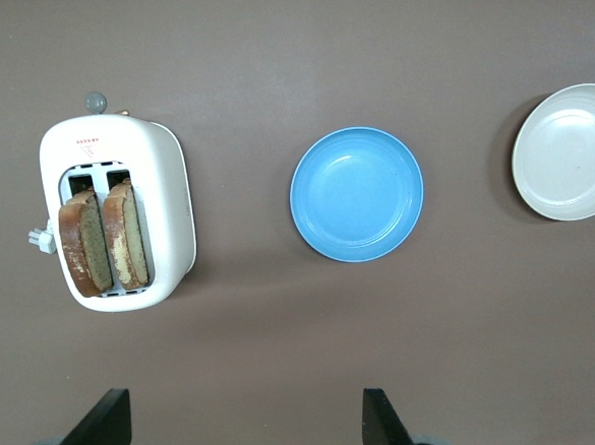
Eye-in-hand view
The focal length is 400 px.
(1) Suppose the white toaster and a cup placed at the exact middle of the image trade positions. Which way does the cup travel, right or left?
Solution: Left.
(2) Which way should the wrist camera pan, right or left, to push the white toaster out of the image soonest?
Solution: Right.
